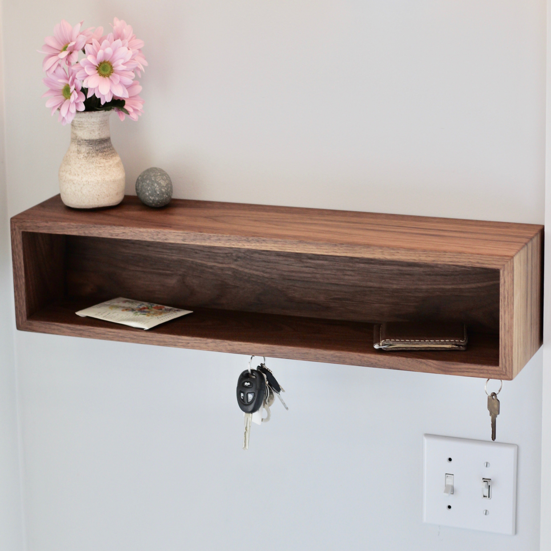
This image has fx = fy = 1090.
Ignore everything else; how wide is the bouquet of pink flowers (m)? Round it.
0.1

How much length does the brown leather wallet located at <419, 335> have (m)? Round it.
0.1

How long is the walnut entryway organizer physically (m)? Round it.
0.6

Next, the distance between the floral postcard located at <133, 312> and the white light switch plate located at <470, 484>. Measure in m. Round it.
0.5

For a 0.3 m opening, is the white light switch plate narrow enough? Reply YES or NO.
YES.

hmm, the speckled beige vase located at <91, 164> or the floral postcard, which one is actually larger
floral postcard

